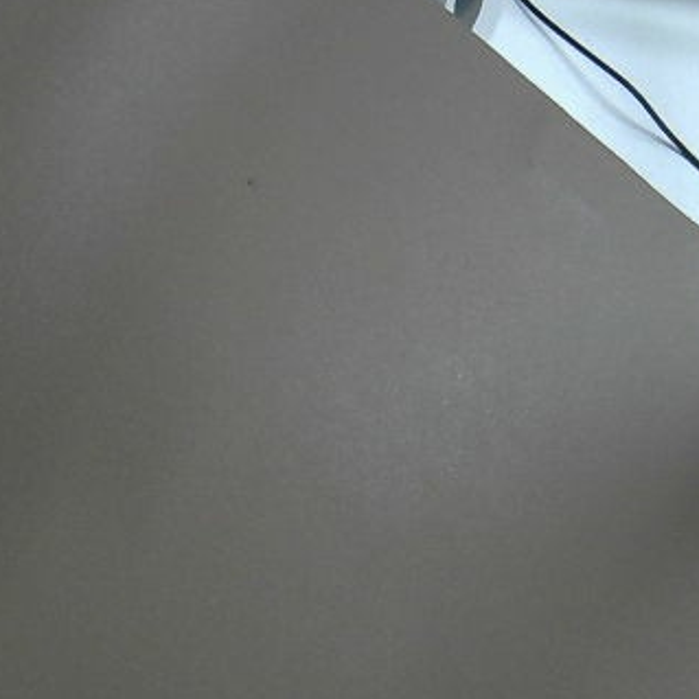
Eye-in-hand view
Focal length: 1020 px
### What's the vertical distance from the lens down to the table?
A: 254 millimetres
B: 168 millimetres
A

